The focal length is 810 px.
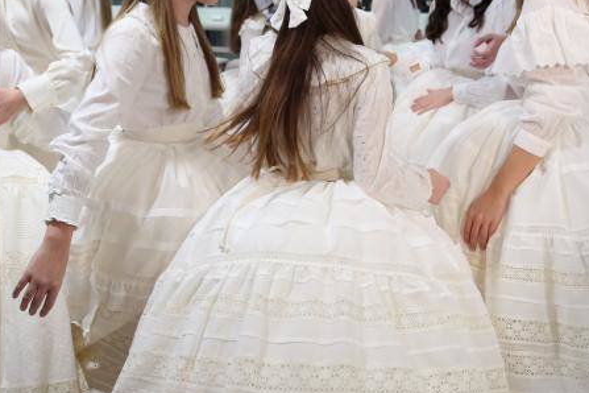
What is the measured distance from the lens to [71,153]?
209cm

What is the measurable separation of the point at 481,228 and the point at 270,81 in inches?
28.3

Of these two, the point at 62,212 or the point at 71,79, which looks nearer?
the point at 62,212

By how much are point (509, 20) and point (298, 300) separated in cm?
194

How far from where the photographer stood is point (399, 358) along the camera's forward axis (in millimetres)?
1847

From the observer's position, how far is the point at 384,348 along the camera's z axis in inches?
72.9

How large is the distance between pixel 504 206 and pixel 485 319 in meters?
0.38

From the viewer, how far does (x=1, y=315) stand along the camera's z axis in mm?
2373

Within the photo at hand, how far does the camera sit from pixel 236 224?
2.07 meters

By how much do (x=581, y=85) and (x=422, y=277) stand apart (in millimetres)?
787

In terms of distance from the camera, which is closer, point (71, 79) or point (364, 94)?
point (364, 94)

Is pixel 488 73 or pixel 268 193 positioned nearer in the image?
pixel 268 193

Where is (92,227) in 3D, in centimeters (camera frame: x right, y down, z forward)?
(-61, 9, 241)

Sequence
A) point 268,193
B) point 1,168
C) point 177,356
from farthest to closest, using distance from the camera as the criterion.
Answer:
point 1,168
point 268,193
point 177,356

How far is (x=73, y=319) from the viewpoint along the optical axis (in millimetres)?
2584

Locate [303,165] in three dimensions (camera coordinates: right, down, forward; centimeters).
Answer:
(2, -9, 222)

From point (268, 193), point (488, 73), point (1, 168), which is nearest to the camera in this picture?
point (268, 193)

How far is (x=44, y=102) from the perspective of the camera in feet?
9.43

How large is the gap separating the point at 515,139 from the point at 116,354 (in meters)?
1.39

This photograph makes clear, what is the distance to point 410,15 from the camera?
19.2 feet

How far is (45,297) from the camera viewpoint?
209 cm

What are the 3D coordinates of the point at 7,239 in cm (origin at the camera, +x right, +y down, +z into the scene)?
(-89, 13, 248)

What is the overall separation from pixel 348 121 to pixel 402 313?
1.82ft
